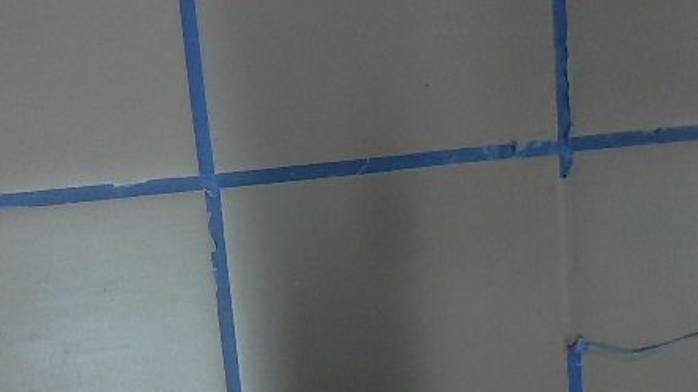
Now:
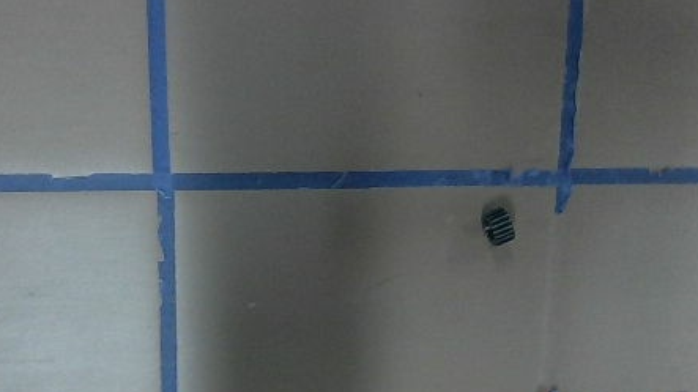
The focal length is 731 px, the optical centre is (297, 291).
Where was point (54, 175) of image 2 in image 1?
[115, 184]
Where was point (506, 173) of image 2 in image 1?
[512, 147]
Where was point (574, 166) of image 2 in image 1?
[573, 135]
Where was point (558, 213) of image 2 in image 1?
[563, 178]
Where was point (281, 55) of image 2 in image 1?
[302, 63]
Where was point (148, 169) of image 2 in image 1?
[195, 172]
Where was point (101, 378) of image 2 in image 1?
[171, 360]
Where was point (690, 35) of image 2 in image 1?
[667, 5]
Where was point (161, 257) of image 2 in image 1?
[213, 248]
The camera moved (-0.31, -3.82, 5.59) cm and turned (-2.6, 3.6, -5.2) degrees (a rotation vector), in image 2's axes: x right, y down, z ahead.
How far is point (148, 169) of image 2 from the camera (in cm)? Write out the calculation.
Match in image 1: (195, 172)
Lens distortion: small
Corrected for the turn = (195, 172) rotated by (2.6, -3.6, 5.2) degrees = (160, 125)
Parallax in y = 125 - 169 = -44 px
Pixels from centre = 125 - 291 = -166 px
Depth = (focal length * move down - pixels from centre * move ahead) / parallax = (731 * (-3.82) - (-166) * 5.59) / (-44) = (-2792.42 - (-927.94)) / (-44) = -1864.48 / (-44) = 42.4 cm
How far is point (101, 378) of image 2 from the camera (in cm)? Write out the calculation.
Match in image 1: (171, 360)
Lens distortion: small
Corrected for the turn = (171, 360) rotated by (2.6, -3.6, 5.2) degrees = (119, 313)
Parallax in y = 313 - 378 = -65 px
Pixels from centre = 313 - 291 = 22 px
Depth = (focal length * move down - pixels from centre * move ahead) / parallax = (731 * (-3.82) - 22 * 5.59) / (-65) = (-2792.42 - 122.98) / (-65) = -2915.4 / (-65) = 44.9 cm
